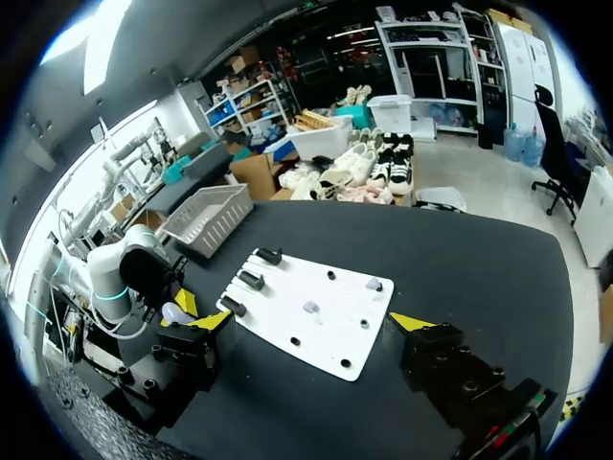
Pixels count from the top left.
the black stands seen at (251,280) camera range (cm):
34.9
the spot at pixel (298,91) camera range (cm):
298.1
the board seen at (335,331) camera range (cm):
26.1
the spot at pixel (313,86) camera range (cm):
295.9
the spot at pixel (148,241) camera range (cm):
30.9
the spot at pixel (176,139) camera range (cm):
333.3
